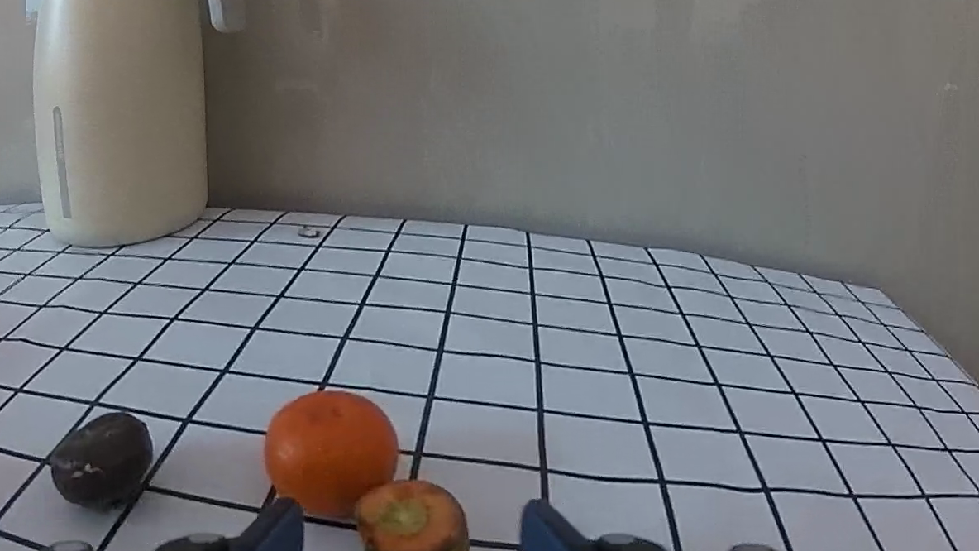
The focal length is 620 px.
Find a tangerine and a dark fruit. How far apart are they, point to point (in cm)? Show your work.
Tangerine: pixel (330, 444), depth: about 18.3 cm
Dark fruit: pixel (100, 462), depth: about 17.6 cm
Difference in the image plane: about 7.5 cm
Depth difference = 18.3 - 17.6 = 0.7 cm
Straight-line distance = sqrt(difference in the image plane^2 + depth difference^2) = sqrt(7.5^2 + 0.7^2) = 7.5 cm
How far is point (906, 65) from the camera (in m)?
0.343
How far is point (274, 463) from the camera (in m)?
0.188
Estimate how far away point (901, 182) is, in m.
0.392
